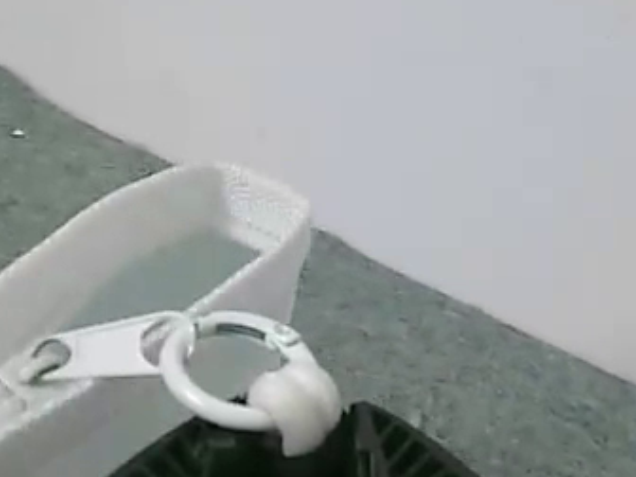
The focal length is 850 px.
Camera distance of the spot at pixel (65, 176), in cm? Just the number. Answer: 60.5
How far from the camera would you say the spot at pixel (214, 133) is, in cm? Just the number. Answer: 61.1
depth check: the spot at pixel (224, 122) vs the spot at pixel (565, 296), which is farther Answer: spot at pixel (224, 122)
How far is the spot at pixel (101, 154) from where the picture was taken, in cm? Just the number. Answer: 63.3
